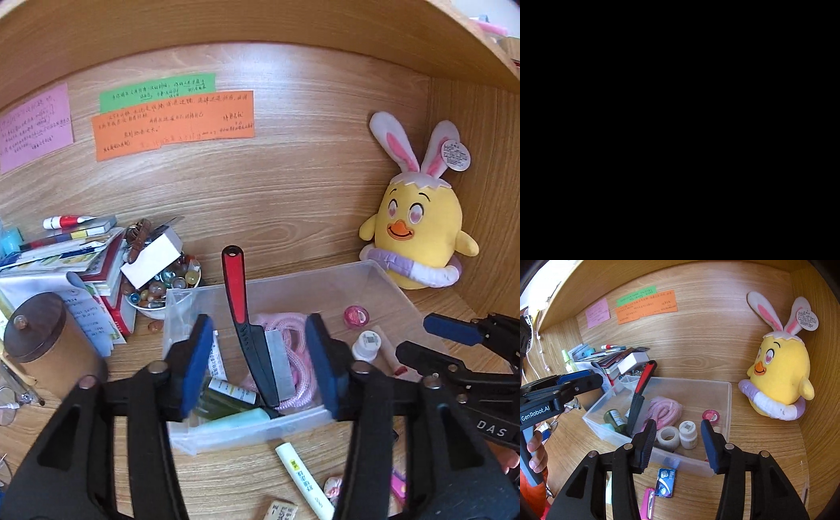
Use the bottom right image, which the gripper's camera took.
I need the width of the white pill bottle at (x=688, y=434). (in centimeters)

Best guess: 2.8cm.

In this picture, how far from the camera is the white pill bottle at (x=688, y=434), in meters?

It's about 0.176m away.

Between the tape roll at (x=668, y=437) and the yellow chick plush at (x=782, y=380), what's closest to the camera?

The yellow chick plush is nearer the lens.

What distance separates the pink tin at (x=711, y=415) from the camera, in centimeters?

24.2cm, roughly.

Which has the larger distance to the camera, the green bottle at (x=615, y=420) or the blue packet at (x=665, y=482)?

My answer is the green bottle.

